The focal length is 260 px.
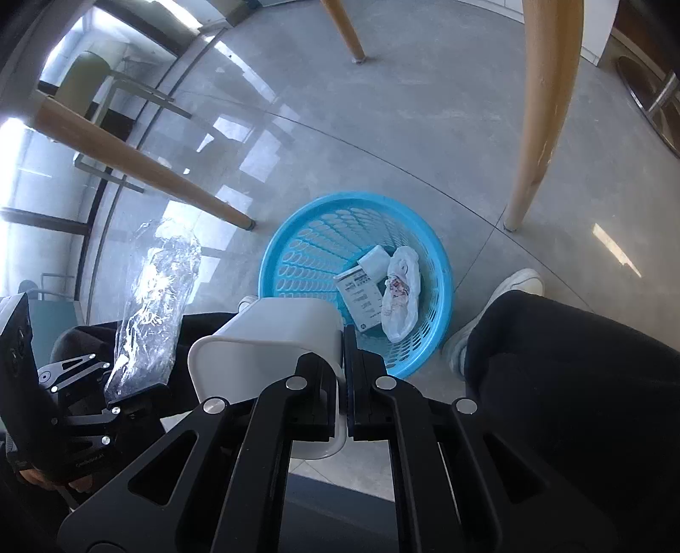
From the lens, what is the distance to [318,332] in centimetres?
11.2

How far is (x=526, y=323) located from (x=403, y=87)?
0.664 metres

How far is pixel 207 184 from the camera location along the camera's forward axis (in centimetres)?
81.5

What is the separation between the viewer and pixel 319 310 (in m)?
0.137

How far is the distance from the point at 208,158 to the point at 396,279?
0.820 m

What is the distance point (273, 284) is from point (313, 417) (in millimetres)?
333

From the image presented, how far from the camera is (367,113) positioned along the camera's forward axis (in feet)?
2.029

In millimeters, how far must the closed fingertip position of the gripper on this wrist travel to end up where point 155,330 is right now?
114

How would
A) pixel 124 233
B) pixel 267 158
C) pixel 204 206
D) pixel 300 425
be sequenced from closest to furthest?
pixel 300 425
pixel 204 206
pixel 267 158
pixel 124 233

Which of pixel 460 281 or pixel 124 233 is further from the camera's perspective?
pixel 124 233

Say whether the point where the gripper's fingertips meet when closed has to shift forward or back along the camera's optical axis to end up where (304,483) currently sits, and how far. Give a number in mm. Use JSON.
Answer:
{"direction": "forward", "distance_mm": 29}

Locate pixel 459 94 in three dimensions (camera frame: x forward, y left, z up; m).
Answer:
(0.529, -0.324, 0.467)

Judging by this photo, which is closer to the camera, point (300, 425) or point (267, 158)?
point (300, 425)

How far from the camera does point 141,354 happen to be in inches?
5.08

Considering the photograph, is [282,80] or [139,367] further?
[282,80]

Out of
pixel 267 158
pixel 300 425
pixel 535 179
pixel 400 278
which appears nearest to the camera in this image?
pixel 300 425

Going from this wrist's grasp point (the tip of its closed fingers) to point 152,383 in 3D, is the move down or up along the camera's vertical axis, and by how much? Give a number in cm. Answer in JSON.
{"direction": "down", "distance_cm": 4.3}

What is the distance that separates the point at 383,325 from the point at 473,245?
0.256m

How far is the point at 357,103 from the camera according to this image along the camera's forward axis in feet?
2.071

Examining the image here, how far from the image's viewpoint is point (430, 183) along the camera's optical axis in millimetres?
548

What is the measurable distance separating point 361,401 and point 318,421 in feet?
0.053

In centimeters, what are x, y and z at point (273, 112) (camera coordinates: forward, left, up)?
(73.9, 21.4, 52.0)

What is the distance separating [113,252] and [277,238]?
146.8cm

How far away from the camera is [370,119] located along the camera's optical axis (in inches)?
24.15

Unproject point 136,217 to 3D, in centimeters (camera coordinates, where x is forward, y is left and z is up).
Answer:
(103.0, 103.6, 26.5)

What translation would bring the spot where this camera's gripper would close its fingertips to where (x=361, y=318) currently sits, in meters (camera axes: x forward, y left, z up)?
(0.401, -0.047, -0.065)

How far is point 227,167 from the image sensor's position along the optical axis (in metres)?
0.784
